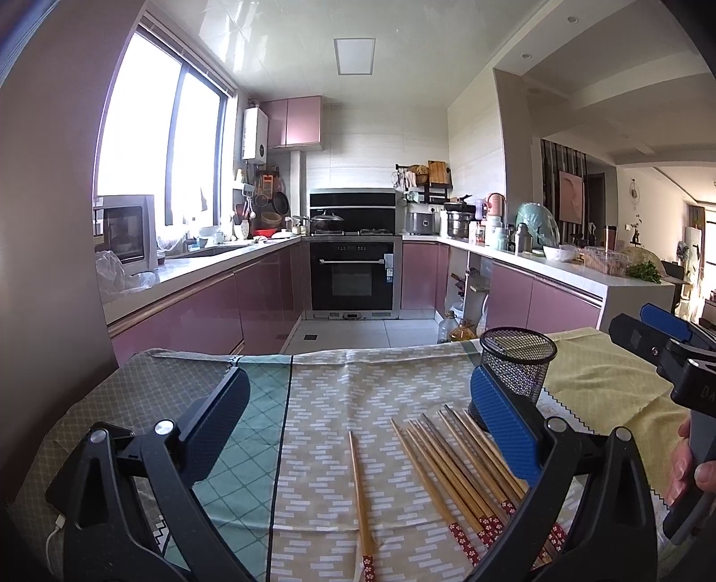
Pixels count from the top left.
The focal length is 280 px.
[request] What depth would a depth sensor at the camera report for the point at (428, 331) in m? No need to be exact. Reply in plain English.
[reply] That's 2.3 m.
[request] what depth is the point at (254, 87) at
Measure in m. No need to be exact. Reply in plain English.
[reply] Close to 2.0 m.
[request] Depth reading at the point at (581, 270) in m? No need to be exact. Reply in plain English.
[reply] It's 0.8 m away.
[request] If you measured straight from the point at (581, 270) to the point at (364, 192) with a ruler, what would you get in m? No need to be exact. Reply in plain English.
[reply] 2.3 m
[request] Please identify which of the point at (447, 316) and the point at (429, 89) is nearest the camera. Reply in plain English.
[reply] Looks like the point at (447, 316).
